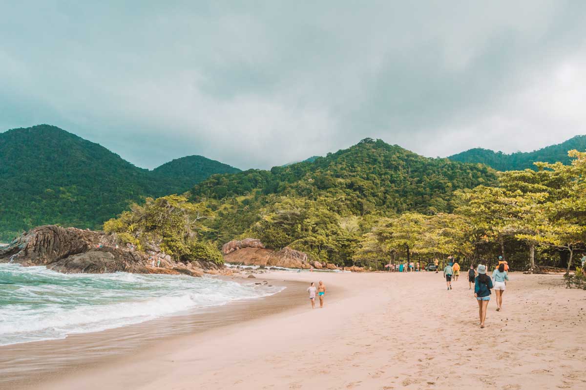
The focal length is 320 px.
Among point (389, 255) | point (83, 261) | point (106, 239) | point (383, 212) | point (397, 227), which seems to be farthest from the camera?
point (383, 212)

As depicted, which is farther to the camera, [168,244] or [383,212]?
[383,212]

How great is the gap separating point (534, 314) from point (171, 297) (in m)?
13.5

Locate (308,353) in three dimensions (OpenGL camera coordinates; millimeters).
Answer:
(309, -3088, -6328)

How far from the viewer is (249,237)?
231ft

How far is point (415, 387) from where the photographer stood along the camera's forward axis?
4215mm

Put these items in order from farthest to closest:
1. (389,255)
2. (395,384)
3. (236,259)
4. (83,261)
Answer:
(236,259) → (389,255) → (83,261) → (395,384)

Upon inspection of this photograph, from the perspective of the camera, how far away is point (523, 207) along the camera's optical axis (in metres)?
21.5

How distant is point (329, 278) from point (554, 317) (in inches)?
1002

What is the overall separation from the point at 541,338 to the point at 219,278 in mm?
27956

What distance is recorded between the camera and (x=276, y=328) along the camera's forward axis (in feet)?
29.9

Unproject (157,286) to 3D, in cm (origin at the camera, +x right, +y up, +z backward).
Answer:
(-873, -589, -2100)

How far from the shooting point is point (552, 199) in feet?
85.5

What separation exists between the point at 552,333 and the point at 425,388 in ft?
14.5

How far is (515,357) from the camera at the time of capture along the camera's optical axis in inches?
205

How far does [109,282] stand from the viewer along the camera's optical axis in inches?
856

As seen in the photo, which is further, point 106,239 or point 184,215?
point 184,215

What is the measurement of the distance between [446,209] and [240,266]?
45720mm

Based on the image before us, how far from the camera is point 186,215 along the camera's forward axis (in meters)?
42.4

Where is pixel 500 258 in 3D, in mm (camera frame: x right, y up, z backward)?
(7298, -2221, -11406)

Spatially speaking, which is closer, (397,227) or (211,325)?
(211,325)

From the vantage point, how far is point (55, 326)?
9562mm

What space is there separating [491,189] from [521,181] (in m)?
3.19
